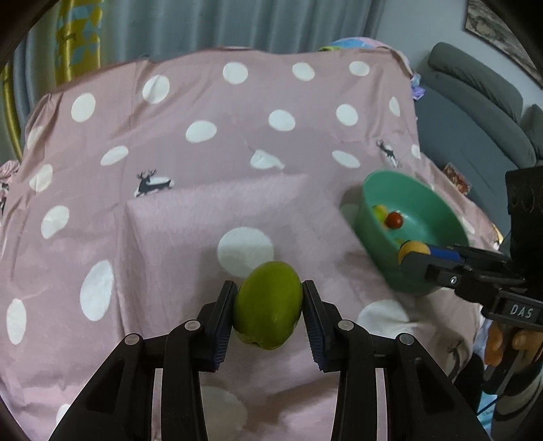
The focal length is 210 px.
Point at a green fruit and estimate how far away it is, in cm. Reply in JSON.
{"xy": [268, 299], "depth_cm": 9.5}
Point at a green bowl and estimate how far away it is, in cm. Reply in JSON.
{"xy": [430, 222], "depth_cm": 29.9}
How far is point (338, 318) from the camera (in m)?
0.08
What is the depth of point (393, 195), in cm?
31.8
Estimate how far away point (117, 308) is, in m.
0.15
